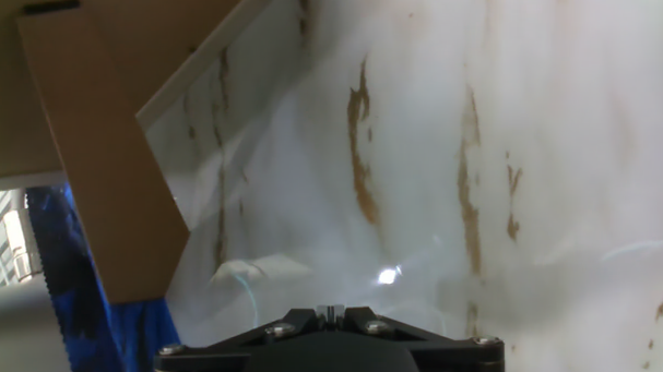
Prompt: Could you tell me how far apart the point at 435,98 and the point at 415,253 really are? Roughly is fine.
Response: Approximately 0.10 m.

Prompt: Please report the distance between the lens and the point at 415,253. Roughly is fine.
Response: Approximately 0.31 m.

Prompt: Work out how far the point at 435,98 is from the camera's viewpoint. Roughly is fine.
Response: Approximately 0.30 m.

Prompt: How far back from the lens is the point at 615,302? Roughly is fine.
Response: Approximately 0.24 m.

